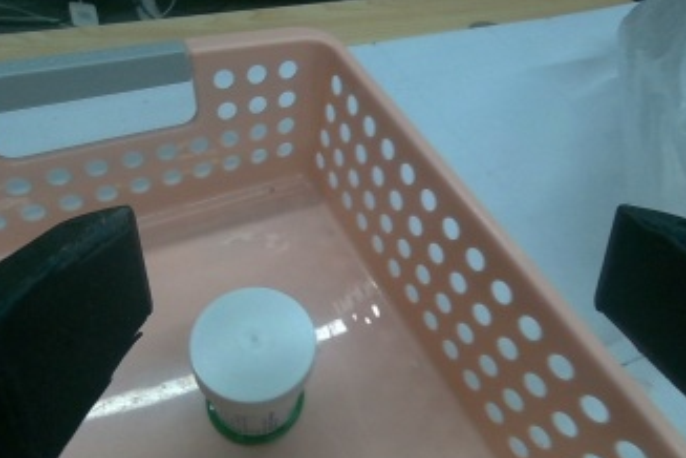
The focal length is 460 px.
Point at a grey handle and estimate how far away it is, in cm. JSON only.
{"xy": [72, 78], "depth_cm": 16.8}
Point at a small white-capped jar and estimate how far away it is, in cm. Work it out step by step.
Position in the image: (252, 362)
Edge pixels: (191, 365), (313, 365)
Size in pixels = 313 - 191 = 122 px
Real size ≈ 3.7 cm
Depth = focal length * real size / size in pixels = 460 * 3.7 / 122 = 14.0 cm
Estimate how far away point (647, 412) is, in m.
0.125
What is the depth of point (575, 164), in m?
0.309
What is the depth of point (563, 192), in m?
0.292
